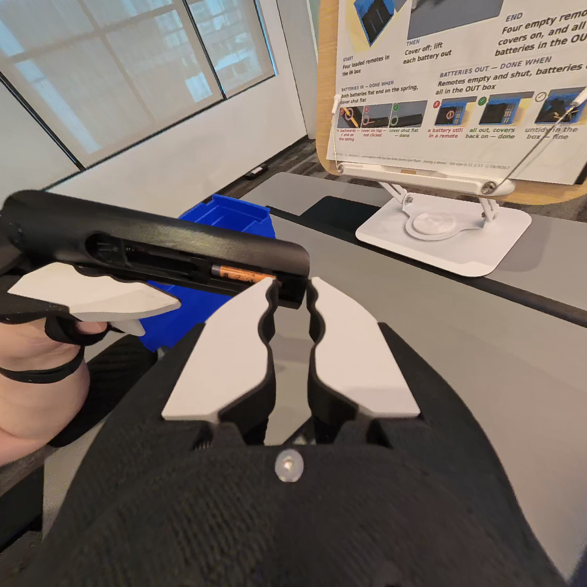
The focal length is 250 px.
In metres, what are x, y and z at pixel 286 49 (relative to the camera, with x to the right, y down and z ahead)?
(-0.076, -2.701, 2.724)

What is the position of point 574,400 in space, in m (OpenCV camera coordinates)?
(0.257, 0.098, 0.225)

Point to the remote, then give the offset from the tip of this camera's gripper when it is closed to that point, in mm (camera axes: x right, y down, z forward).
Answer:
[178, 235], offset (-64, -27, -6)

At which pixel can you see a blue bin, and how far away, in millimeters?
[235, 219], 551 millimeters

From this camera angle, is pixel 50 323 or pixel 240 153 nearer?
pixel 50 323

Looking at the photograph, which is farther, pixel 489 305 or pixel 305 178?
pixel 305 178

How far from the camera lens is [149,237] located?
139mm

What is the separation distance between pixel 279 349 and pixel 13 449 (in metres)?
0.339

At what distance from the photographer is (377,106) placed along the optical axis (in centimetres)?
30.8

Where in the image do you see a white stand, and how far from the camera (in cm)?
(444, 241), 39.3 cm

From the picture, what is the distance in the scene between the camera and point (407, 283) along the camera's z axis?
36.7 cm

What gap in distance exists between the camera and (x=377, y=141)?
1.048ft

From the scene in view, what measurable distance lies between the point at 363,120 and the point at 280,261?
11.71 inches

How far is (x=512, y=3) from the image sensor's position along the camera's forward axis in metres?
0.198

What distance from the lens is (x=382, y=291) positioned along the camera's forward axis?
37.0cm

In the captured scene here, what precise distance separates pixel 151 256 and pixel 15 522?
1.976 feet

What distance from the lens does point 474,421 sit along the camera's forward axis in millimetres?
62

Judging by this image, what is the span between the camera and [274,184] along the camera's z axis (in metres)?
0.751

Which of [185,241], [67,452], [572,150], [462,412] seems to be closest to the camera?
[462,412]

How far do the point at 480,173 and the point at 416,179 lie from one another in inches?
2.37
